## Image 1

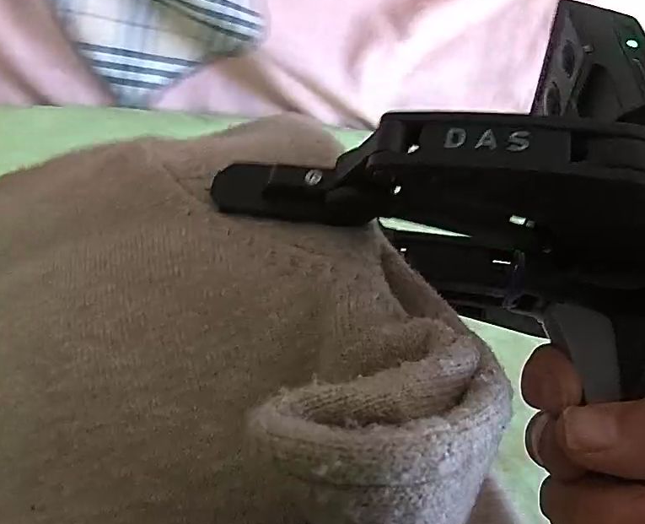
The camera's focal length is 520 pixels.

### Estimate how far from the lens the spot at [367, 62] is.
~20.3 inches.

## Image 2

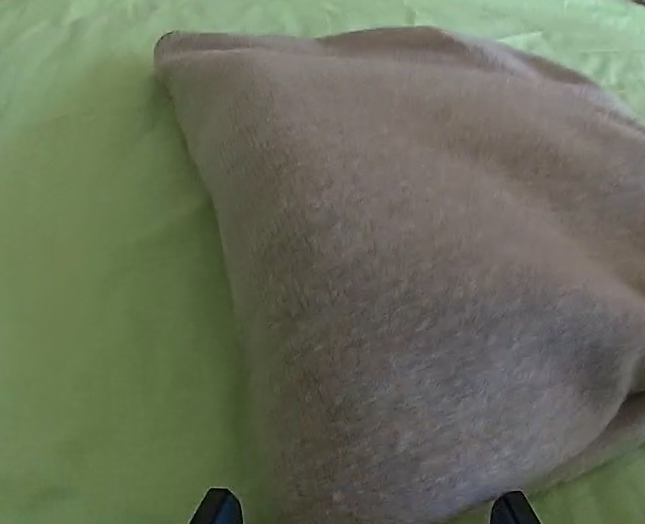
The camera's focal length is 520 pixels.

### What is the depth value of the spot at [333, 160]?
~6.2 inches.

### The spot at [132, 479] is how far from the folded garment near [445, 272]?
~4.1 inches.

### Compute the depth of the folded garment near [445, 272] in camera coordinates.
~5.0 inches.

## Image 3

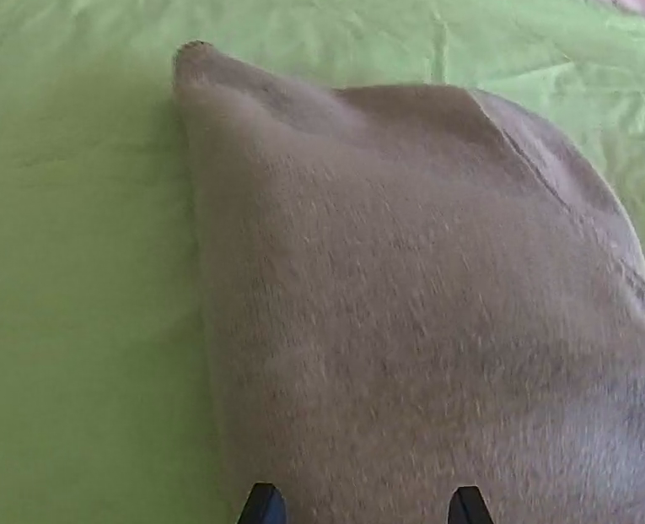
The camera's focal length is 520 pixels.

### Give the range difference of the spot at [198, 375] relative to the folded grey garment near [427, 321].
~1.2 inches.

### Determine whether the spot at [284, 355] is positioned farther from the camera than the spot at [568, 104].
No.

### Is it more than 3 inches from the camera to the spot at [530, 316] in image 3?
Yes.

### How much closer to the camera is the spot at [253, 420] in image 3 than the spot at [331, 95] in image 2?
1.3 inches.

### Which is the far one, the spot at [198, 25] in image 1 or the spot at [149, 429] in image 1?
The spot at [198, 25] in image 1.

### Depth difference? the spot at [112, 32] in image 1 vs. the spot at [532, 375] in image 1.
~9.8 inches.

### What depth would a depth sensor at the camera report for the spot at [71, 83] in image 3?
~12.4 inches.

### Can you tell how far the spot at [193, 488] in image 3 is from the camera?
~7.0 inches.

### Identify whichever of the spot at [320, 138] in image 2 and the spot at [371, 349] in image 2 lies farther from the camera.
The spot at [320, 138] in image 2.

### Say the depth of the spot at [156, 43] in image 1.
~15.9 inches.

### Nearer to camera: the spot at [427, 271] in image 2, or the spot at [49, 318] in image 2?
The spot at [427, 271] in image 2.

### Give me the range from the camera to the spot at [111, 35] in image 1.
~14.8 inches.

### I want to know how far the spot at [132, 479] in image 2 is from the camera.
~5.3 inches.

